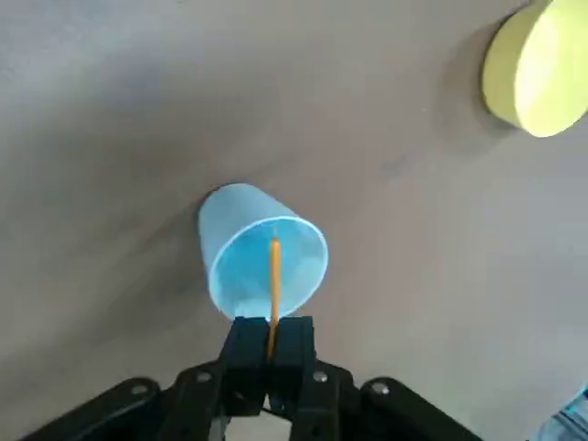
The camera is 10.2 inches above the table.
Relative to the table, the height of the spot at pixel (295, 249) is 2.1 inches.
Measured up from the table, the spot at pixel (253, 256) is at 1.0 inches.
